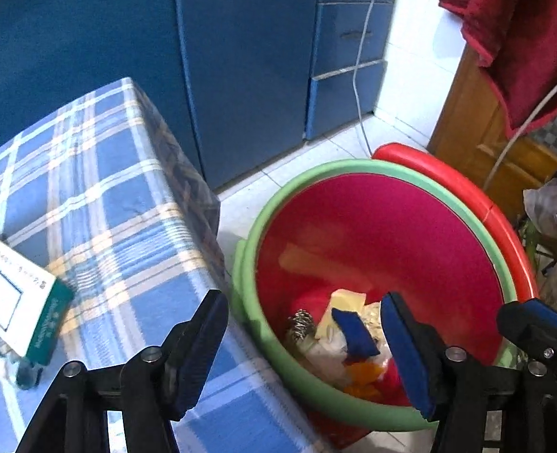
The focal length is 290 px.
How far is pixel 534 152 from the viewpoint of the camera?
1.947 ft

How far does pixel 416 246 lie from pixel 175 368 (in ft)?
1.041

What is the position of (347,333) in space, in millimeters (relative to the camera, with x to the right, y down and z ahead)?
(89, 144, 368)

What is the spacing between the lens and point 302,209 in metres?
0.283

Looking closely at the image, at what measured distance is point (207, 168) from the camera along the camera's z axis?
2.542ft

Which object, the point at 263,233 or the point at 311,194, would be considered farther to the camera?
the point at 311,194

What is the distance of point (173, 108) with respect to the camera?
577mm

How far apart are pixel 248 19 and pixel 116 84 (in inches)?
15.93

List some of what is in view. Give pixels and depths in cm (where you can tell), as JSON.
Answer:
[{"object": "blue cloth", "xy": [354, 334], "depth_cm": 36.6}, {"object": "green-and-white carton", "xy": [20, 303]}, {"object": "bench", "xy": [123, 198], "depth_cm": 17.4}, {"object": "white cable", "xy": [363, 36]}, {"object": "red bin", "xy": [389, 226], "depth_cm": 32.7}, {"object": "pale yellow scrap", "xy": [342, 303], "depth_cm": 42.2}]

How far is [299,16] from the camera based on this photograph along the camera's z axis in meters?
0.598

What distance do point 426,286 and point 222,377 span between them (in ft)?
0.999

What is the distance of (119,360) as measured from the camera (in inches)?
4.64

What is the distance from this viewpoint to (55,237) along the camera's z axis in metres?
0.157

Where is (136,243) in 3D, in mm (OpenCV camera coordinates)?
(-81, 10, 154)

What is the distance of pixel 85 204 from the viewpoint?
0.564 ft

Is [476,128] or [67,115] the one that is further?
[476,128]

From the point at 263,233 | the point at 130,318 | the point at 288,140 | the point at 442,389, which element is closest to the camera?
the point at 442,389

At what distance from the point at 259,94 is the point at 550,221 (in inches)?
27.42
